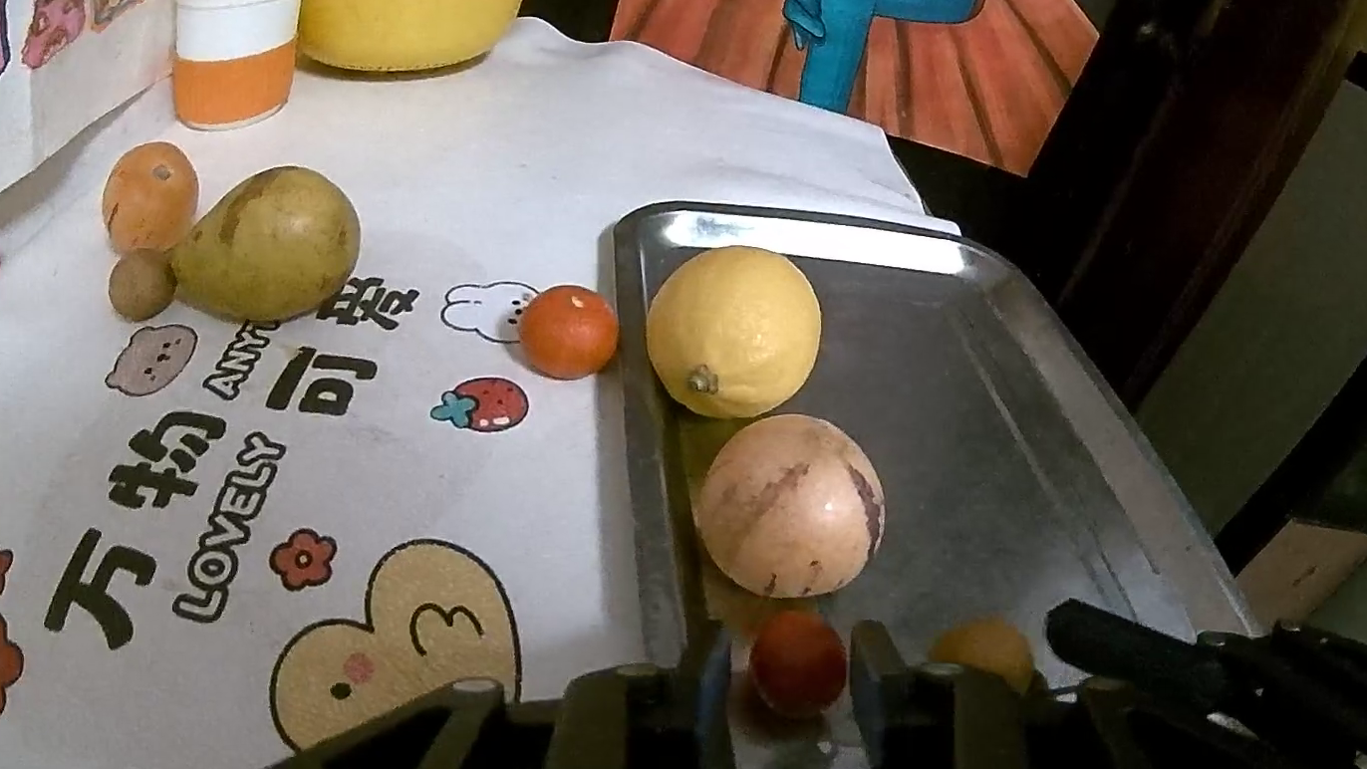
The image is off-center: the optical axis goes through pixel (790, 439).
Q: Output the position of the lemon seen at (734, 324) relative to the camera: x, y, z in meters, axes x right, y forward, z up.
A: [-0.016, 0.215, 0.040]
